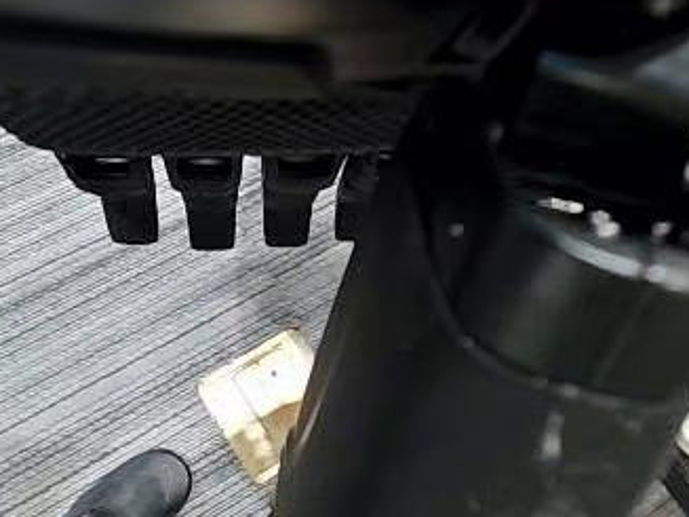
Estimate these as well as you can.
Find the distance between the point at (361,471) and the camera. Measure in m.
0.052 metres

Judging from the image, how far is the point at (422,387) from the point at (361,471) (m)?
0.010 metres

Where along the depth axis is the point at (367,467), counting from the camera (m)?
0.052 metres

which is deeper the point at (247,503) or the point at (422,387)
the point at (247,503)

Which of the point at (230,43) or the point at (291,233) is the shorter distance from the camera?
the point at (230,43)

